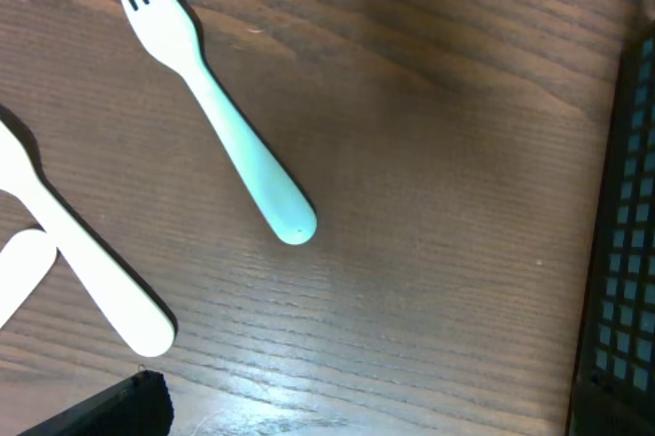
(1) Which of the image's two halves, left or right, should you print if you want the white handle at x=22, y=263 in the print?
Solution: Left.
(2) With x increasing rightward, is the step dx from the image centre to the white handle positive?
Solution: No.
